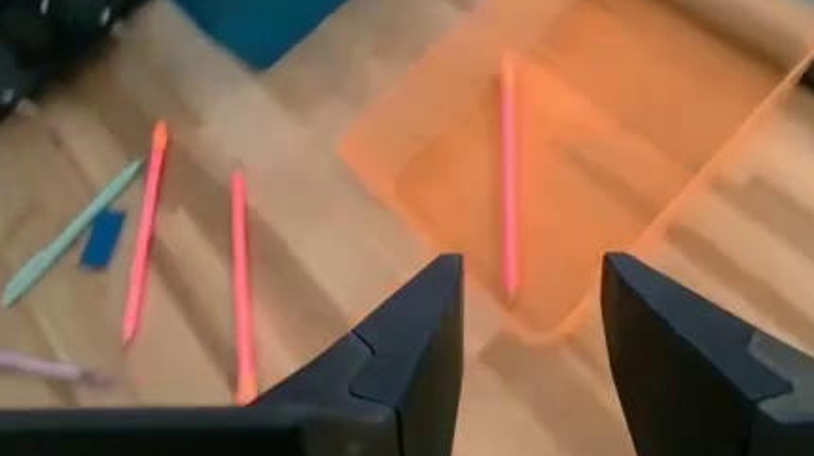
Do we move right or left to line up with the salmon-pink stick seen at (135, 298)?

Left.

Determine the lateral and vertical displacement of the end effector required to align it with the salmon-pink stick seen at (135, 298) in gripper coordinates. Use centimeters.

Left by 26.7 cm; down by 18.7 cm.

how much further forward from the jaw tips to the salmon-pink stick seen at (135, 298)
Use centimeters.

29.1 cm.

